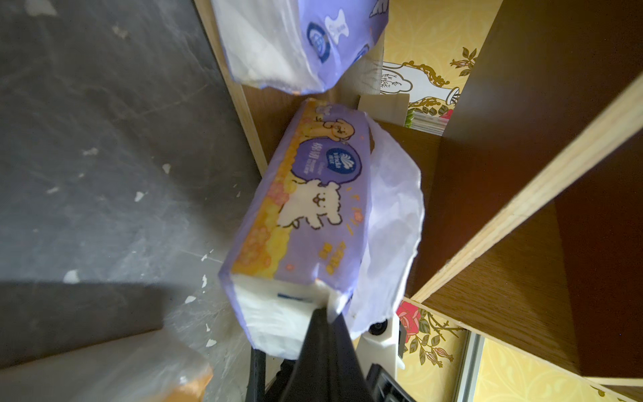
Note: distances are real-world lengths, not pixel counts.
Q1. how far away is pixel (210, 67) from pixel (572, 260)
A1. 37.7 centimetres.

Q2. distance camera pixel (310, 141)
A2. 13.3 centimetres.

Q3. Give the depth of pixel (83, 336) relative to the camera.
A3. 10.5 centimetres.

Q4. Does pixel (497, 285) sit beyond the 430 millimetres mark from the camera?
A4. No.

